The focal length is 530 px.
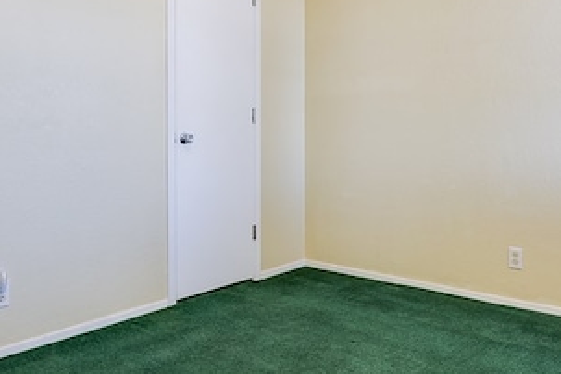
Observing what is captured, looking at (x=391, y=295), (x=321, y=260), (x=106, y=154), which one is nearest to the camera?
(x=106, y=154)

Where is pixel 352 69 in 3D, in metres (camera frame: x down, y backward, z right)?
(-0.86, -3.79, 0.53)

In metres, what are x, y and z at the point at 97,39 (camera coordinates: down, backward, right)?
(-0.77, -2.74, -0.95)

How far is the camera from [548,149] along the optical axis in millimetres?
2969

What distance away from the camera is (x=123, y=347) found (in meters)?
2.64

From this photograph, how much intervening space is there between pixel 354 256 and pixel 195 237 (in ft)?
3.95

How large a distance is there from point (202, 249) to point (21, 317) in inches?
44.9

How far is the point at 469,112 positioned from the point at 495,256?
34.9 inches

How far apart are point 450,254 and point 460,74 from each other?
113 centimetres

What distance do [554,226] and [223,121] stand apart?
209 cm

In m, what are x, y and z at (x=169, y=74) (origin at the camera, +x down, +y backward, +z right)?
(-0.67, -3.11, -0.65)

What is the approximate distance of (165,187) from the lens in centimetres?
317

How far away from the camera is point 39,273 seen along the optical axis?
2628 mm

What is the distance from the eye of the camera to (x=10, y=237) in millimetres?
2501

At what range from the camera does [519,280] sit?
3.15m

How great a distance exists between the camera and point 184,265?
10.9ft

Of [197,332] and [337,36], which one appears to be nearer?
[197,332]

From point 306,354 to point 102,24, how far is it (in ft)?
6.36

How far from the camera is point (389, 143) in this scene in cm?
364

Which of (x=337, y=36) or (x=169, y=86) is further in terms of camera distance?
(x=337, y=36)

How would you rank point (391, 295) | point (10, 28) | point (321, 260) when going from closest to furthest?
point (10, 28)
point (391, 295)
point (321, 260)

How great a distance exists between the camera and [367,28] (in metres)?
3.68
